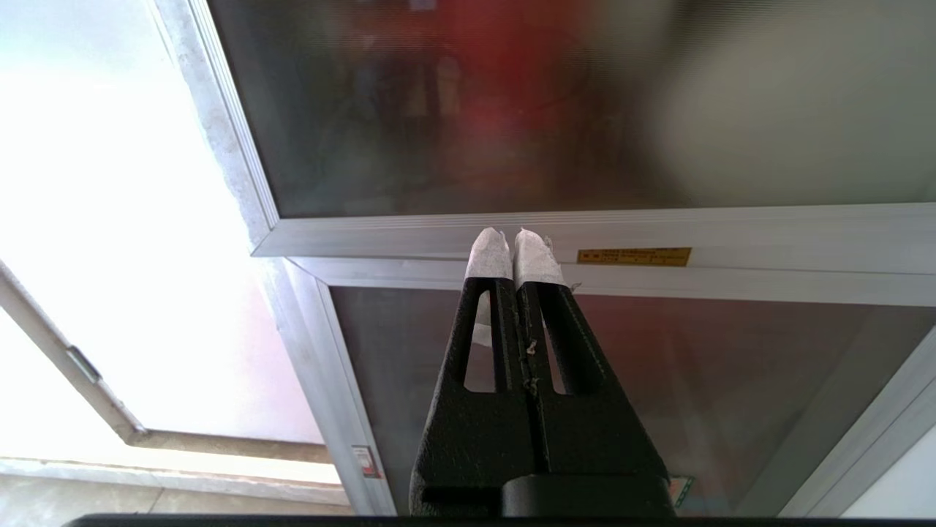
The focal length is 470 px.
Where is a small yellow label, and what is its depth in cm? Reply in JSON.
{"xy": [670, 257], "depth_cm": 37.2}
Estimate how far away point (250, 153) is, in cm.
36.2
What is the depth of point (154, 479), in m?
1.18
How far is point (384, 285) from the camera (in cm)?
42.8
